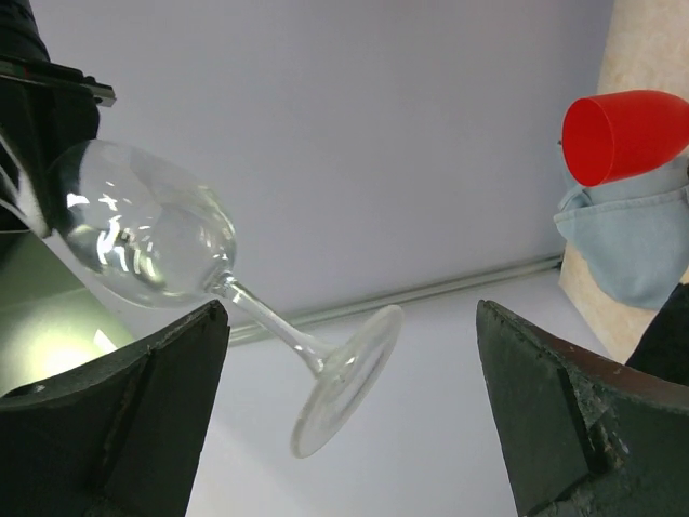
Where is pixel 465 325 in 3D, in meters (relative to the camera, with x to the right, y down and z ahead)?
(0.250, 0.137, 0.867)

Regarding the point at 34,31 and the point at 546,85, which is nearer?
the point at 34,31

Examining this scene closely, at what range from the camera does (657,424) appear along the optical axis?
6.0 cm

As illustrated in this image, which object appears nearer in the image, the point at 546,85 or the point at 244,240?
the point at 546,85

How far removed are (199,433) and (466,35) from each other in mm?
642

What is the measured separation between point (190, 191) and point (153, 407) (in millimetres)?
132

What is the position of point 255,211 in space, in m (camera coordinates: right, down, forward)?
(-0.158, -0.084, 0.755)

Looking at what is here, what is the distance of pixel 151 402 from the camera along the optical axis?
3.71 inches

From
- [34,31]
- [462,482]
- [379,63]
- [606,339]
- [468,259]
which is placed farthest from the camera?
[468,259]

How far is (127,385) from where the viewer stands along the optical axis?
8.4 centimetres

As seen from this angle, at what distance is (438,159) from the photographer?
72.7 cm

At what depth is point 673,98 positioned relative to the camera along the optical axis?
14.45 inches

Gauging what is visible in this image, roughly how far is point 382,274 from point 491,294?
0.24 meters

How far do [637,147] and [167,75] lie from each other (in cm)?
57.2

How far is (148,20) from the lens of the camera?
54.1cm

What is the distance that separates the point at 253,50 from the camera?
57.9 centimetres

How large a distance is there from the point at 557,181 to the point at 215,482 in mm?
829

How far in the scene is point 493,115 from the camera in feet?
2.24

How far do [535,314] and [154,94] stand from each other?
2.577 ft

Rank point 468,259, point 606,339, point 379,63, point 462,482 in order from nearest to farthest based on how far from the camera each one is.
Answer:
1. point 379,63
2. point 462,482
3. point 606,339
4. point 468,259

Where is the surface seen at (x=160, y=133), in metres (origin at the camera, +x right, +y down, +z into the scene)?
(-0.278, -0.189, 0.640)

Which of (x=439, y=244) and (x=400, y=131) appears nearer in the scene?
(x=400, y=131)

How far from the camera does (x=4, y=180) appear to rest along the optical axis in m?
0.21
